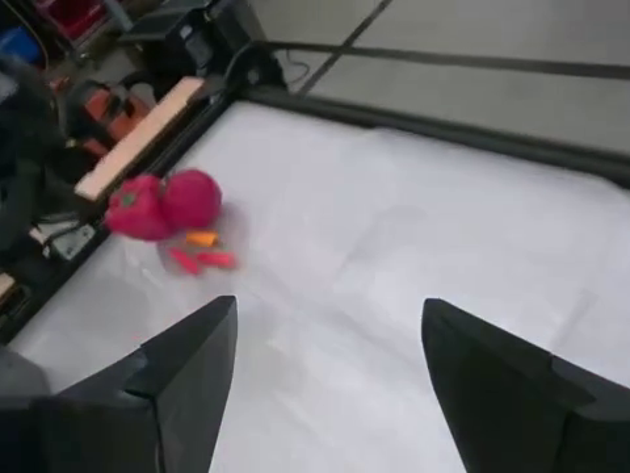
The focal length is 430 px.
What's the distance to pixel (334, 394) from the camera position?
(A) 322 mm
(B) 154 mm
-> (A)
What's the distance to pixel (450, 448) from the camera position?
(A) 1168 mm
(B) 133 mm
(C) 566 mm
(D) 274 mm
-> (D)
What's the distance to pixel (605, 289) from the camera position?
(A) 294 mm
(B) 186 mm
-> (A)
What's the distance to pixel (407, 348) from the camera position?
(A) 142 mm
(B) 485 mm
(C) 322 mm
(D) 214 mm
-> (C)
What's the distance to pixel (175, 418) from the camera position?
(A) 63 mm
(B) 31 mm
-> (A)
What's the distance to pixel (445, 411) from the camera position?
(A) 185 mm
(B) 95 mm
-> (B)
